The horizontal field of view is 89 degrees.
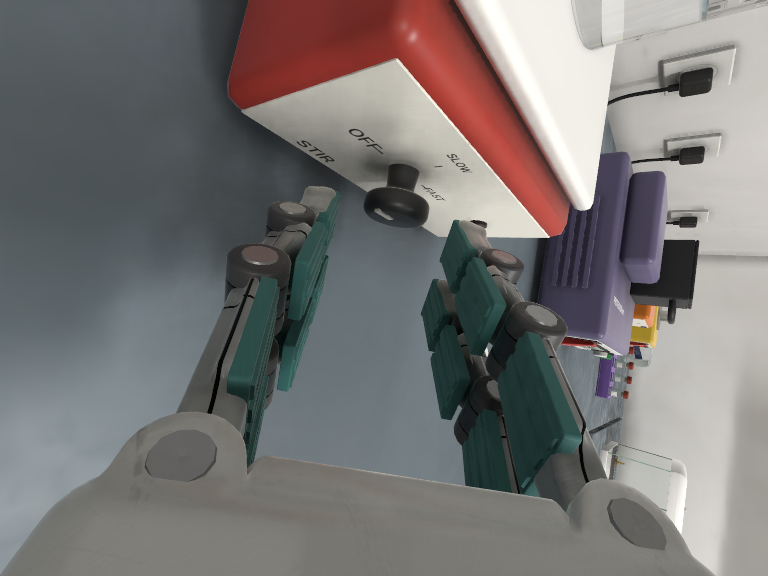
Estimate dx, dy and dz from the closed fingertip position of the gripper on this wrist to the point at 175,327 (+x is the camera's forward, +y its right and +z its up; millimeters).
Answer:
(0, -79, -18)

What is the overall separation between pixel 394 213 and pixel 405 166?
21mm

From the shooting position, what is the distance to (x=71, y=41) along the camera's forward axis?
117mm

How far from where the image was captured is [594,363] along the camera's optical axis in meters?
0.87

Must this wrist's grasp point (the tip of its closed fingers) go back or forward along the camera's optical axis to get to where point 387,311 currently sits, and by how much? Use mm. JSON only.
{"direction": "forward", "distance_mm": 104}

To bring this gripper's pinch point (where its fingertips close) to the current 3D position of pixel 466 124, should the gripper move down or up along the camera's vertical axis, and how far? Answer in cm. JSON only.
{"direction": "up", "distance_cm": 5.1}

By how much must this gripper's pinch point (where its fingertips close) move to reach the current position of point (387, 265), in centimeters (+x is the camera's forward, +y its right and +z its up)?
(10.0, 0.2, 1.2)

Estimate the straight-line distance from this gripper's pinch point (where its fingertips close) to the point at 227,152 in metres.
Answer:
0.08

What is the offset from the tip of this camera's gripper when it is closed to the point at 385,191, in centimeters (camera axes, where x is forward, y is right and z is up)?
(0.5, 0.1, 3.5)

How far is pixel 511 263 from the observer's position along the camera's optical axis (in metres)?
0.13

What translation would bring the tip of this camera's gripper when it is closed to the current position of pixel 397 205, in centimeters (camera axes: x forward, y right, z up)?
(0.4, 0.5, 3.0)

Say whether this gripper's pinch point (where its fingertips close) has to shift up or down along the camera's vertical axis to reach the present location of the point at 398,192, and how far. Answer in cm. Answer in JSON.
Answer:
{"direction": "up", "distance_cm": 3.5}

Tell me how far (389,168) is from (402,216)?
23mm

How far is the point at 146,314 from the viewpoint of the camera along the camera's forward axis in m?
0.14

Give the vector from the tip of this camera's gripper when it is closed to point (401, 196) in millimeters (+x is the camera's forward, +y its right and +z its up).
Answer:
(4, 7, 33)

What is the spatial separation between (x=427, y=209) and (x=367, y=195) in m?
0.03

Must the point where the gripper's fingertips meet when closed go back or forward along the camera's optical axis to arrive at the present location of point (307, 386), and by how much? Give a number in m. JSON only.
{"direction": "forward", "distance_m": 0.056}

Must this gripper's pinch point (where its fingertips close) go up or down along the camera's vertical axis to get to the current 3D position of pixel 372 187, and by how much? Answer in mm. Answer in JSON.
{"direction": "up", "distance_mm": 48}

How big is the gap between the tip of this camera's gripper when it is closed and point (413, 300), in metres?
0.13

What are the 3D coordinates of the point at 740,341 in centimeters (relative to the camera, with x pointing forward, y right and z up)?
(128.9, 117.5, -17.6)
